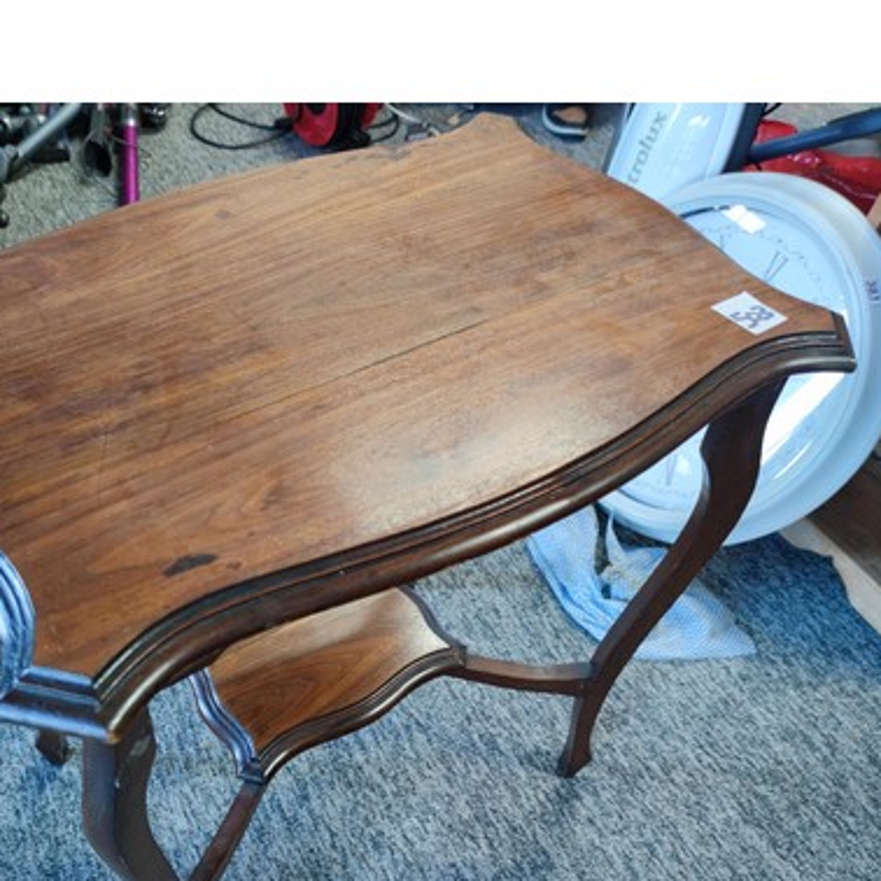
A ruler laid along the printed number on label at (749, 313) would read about 4.9cm.
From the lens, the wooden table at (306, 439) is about 101.1cm away.
